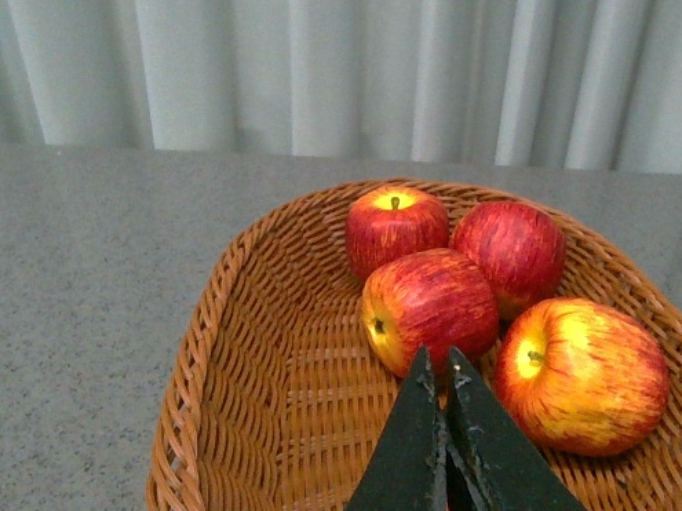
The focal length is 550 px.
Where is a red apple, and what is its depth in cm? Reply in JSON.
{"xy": [431, 300], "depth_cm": 26.8}
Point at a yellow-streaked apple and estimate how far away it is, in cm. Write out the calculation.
Location: (584, 373)
Edges: (498, 360), (667, 394)
Apparent size = √((667 - 498)² + (394 - 360)²) = 172 px
Physical size ≈ 7.2 cm
Distance from the camera = focal length · physical size / apparent size = 550 · 7.2 / 172 = 23.0 cm
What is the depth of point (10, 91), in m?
0.66
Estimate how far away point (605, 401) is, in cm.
22.3
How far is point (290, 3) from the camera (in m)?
0.56
